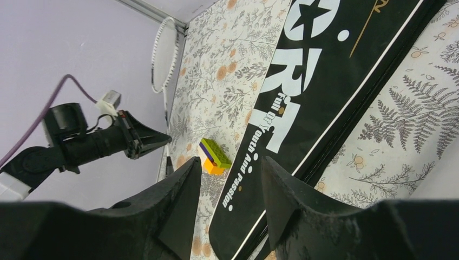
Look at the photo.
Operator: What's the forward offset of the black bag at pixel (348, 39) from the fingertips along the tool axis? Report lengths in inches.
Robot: Something like 8.7 inches.
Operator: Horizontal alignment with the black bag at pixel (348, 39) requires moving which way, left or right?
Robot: Pretty sure it's right.
